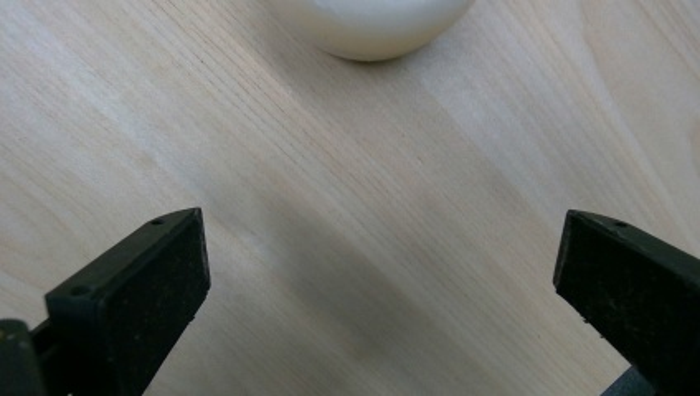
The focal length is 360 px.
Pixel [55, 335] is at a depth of 5 cm.
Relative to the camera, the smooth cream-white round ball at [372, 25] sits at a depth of 8 cm.
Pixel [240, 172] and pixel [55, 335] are 7 cm apart.
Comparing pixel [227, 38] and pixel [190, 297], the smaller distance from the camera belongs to pixel [190, 297].
